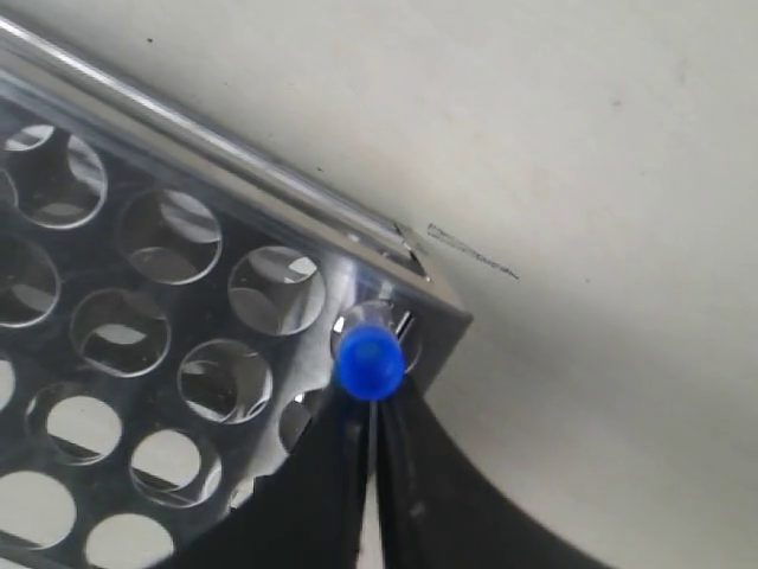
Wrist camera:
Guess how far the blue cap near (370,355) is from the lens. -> 102 mm.
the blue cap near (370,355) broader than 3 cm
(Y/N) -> N.
